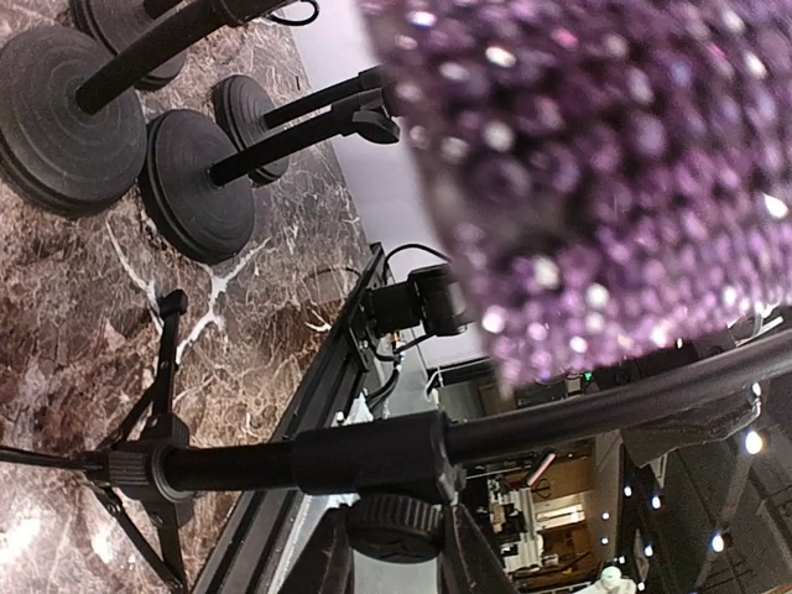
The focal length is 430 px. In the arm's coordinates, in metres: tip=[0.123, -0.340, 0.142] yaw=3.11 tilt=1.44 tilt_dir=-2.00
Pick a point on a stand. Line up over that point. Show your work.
Stand: pixel (196, 194)
Going straight down, the gripper lands at: (69, 506)
Gap right in the image ≈ -0.009 m (as if seen from straight overhead; perspective puts the point's pixel right of the landing spot)
Gap up in the image ≈ 0.193 m
Image right, in the arm's axes = (cos(yaw), sin(yaw)) = (cos(3.11), sin(3.11)) = (-1.000, 0.032)
Image up, in the arm's axes = (-sin(yaw), cos(yaw)) = (-0.032, -1.000)
Move = gap right * image right + gap up * image up = -0.009 * (-1.000, 0.032) + 0.193 * (-0.032, -1.000) = (0.003, -0.193) m
New position = tip + move = (0.123, -0.340) + (0.003, -0.193) = (0.126, -0.533) m
Length of the move = sqrt(0.003^2 + (-0.193)^2) = 0.193 m
Lined up before the move (within 0.02 m)? 0.193 >= 0.02, so no
